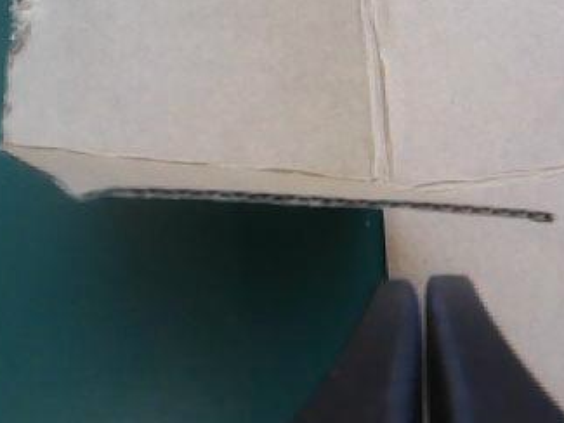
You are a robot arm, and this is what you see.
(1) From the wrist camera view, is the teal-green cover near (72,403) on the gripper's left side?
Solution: Yes.
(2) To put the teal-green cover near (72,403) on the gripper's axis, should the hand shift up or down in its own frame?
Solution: Down.
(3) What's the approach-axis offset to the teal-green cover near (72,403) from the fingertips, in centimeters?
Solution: 9.1 cm.
